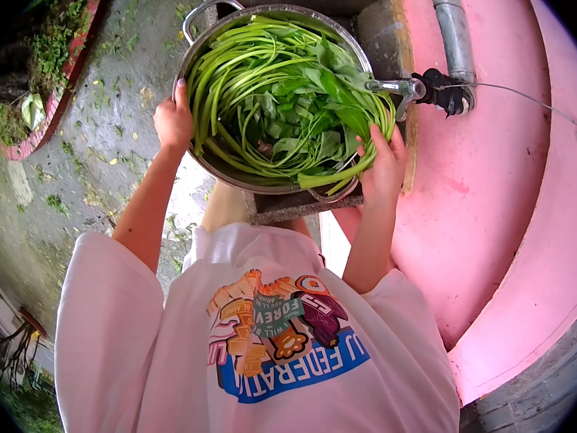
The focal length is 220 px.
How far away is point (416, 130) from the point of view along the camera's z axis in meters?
0.466

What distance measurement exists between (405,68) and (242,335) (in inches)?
23.70

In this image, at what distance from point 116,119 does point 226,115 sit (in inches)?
46.40

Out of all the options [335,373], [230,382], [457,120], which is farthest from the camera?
[457,120]

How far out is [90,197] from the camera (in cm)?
126.0

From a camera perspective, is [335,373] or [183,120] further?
[183,120]

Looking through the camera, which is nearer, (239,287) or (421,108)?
(239,287)

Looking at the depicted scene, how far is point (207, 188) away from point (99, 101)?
3.342 feet

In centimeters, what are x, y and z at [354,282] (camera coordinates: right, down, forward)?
(10.4, 10.3, 32.9)

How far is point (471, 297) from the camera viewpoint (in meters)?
0.334

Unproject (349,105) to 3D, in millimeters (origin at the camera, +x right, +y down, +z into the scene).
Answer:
(95, -175, 309)

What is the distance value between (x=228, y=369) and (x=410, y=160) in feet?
1.948

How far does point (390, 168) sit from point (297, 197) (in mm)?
323

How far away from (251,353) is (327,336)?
0.078 m

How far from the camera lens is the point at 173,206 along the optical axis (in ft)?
4.322

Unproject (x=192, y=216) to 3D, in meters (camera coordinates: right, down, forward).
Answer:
(-0.630, 0.000, 1.370)

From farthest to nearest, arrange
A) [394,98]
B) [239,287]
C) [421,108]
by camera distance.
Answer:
[421,108], [394,98], [239,287]

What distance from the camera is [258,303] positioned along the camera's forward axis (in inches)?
10.12

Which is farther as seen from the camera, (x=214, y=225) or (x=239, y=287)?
(x=214, y=225)

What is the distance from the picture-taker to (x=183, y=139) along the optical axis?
0.980 ft

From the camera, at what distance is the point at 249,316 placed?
0.646 feet

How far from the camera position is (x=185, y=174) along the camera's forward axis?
123.8 centimetres

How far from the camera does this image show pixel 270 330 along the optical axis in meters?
0.220
